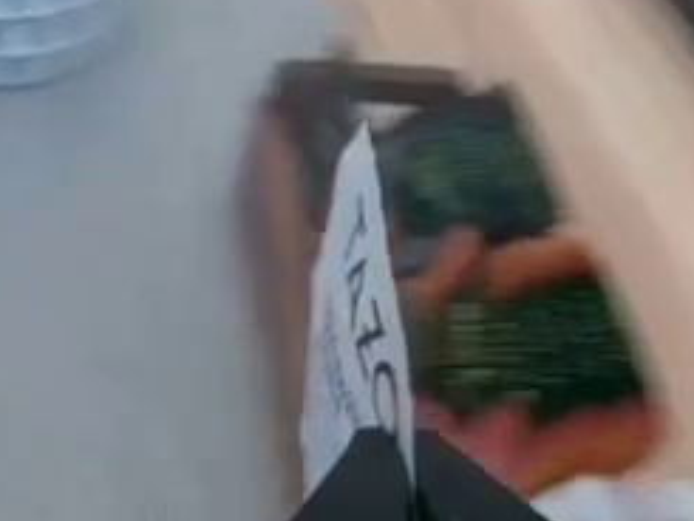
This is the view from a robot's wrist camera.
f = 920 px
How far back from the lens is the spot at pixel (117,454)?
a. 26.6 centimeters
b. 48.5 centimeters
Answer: a
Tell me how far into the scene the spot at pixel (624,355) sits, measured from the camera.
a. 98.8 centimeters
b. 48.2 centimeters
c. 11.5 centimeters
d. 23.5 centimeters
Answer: d
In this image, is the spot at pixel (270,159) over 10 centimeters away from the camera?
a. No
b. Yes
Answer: b
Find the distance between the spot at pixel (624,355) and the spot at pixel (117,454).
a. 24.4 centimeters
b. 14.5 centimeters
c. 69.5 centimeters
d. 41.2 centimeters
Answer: b
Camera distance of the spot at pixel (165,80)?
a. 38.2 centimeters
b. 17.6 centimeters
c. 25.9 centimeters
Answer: a
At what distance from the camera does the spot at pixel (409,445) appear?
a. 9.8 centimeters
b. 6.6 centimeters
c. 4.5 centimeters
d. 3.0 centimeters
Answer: a
